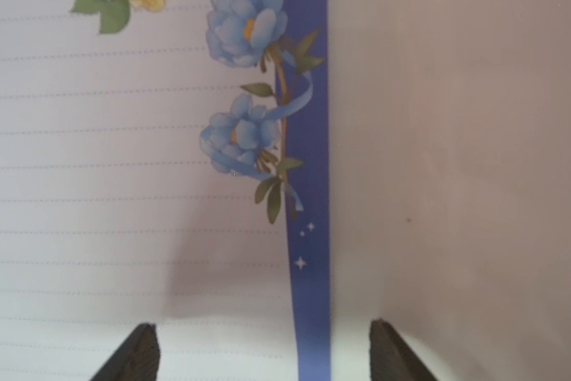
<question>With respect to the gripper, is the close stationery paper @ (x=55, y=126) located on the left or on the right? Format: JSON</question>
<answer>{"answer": "left"}</answer>
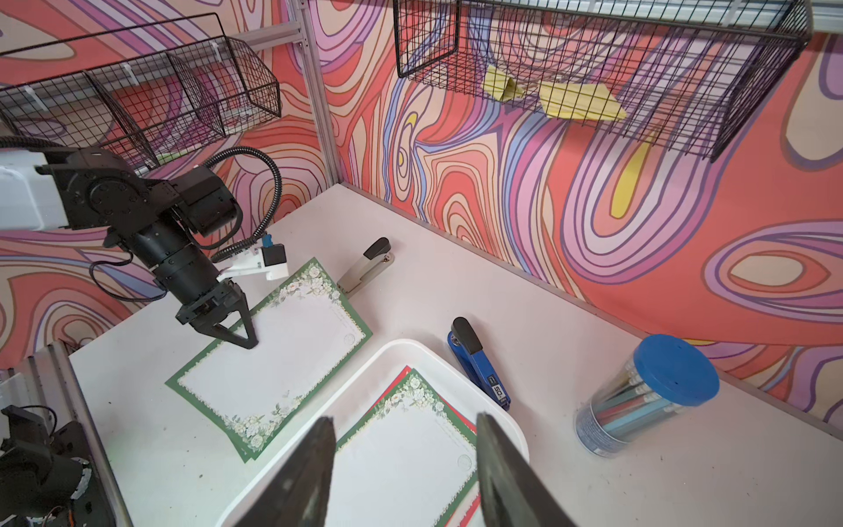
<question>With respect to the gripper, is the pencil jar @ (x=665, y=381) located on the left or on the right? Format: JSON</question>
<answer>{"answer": "right"}</answer>
